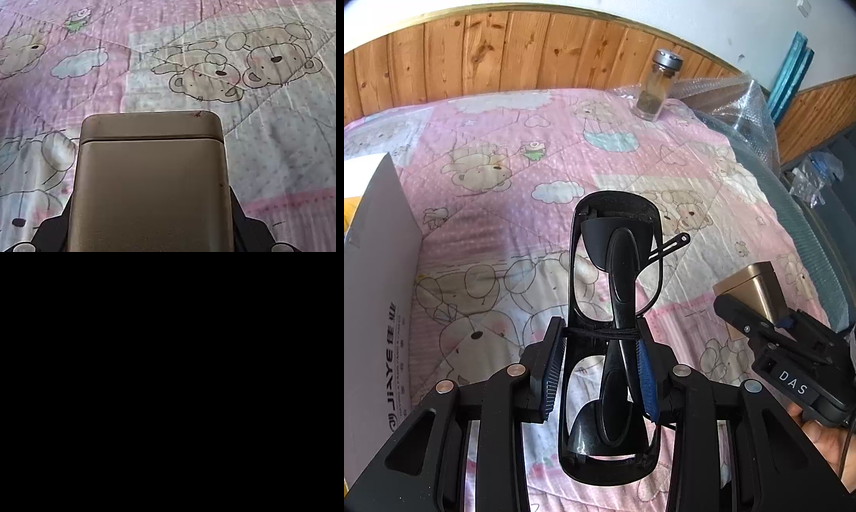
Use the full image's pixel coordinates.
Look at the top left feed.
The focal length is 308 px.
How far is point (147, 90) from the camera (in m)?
0.28
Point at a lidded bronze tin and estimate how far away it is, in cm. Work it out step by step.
Location: (148, 196)
Edge pixels: (71, 199), (230, 199)
Size in pixels = 230 - 71 = 159 px
Physical size ≈ 4.8 cm
Distance = focal length × physical size / size in pixels = 308 × 4.8 / 159 = 9.3 cm
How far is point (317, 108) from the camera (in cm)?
21.7
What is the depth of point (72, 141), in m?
0.26
